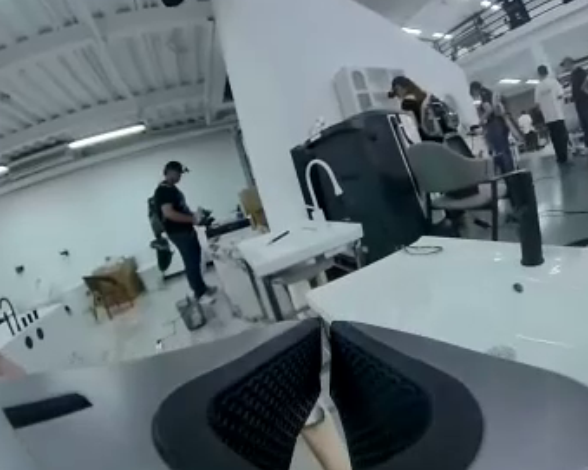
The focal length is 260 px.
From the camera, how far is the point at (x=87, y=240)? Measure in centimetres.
roughly 391.7 centimetres
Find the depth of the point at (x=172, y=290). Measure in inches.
roughly 156.1 inches
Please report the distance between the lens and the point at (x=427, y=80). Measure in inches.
roughly 112.9 inches
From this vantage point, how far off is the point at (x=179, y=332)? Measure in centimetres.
roughly 252.2 centimetres
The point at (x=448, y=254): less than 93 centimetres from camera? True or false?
true
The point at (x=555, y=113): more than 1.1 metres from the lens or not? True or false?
true
